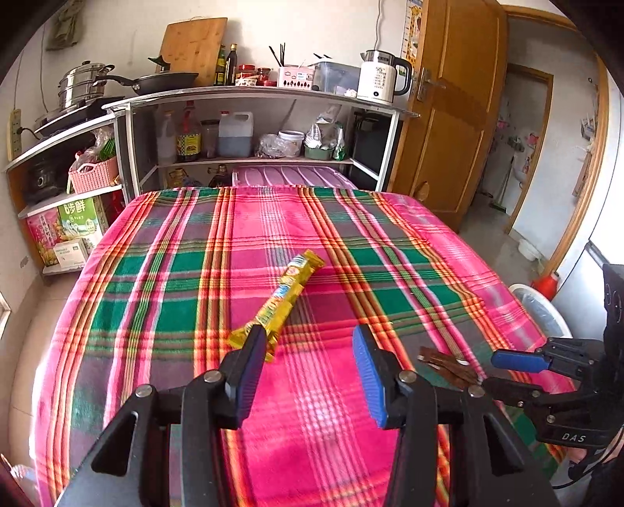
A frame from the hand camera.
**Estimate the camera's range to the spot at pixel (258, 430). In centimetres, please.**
~12.5cm.

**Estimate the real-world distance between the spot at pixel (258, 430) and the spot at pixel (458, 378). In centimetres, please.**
~16.6cm.

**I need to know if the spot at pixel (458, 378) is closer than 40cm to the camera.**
Yes.

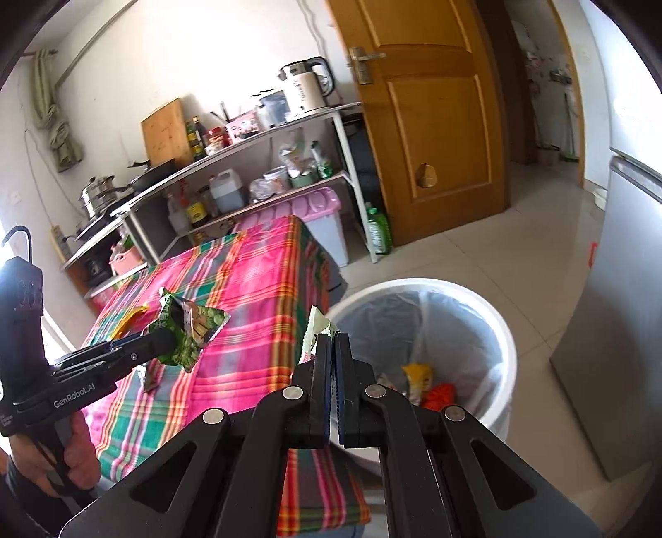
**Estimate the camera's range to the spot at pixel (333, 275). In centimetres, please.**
~66.0cm.

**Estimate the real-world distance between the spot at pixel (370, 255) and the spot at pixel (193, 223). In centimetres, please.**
~97.5cm.

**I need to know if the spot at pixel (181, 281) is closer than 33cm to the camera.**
No.

